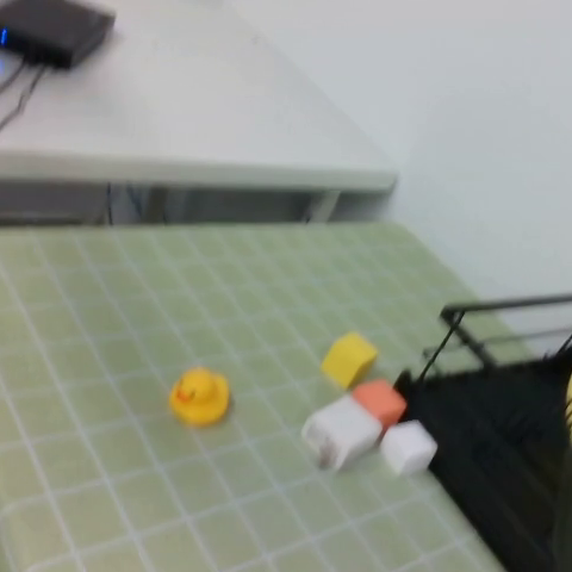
1. For a two-finger grasp, how wide is the rubber duck at (200,396)?
1.8 inches
2. Tell me the distance between the rubber duck at (200,396) and the rack at (499,420).
11.5 inches
3. The rack at (499,420) and the rubber duck at (200,396): which is further from the camera?
The rack
